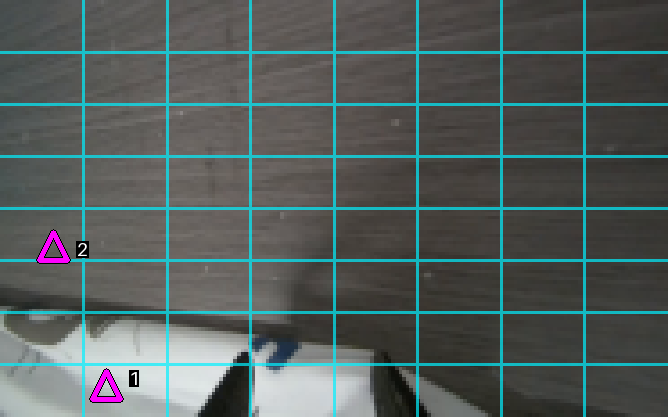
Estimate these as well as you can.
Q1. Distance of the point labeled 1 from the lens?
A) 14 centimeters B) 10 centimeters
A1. A) 14 centimeters

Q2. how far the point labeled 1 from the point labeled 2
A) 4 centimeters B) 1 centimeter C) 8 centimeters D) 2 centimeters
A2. C) 8 centimeters

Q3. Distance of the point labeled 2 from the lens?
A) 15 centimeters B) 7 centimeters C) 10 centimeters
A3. A) 15 centimeters

